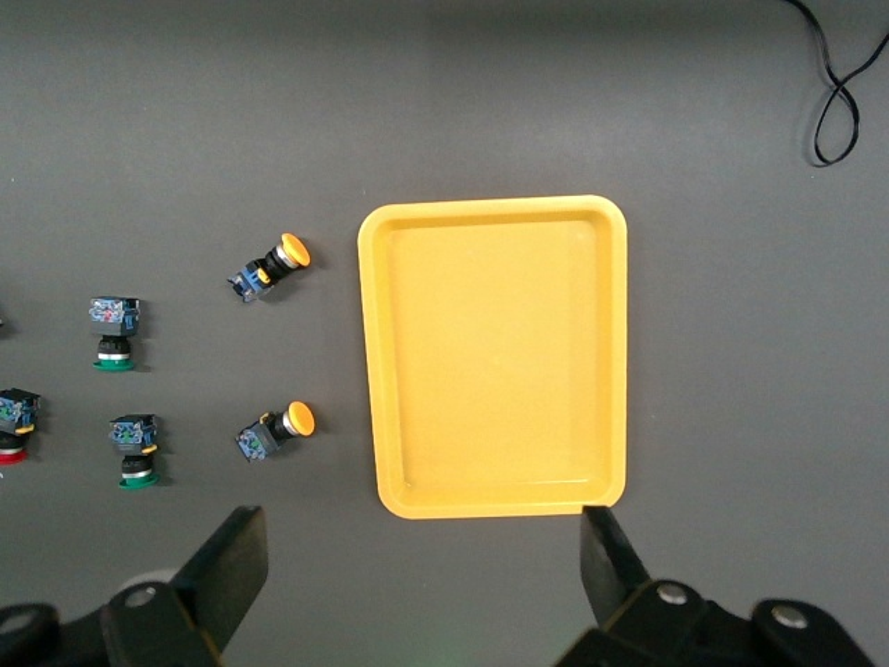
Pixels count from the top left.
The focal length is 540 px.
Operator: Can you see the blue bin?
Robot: no
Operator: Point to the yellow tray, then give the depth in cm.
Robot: (497, 355), 57.9 cm
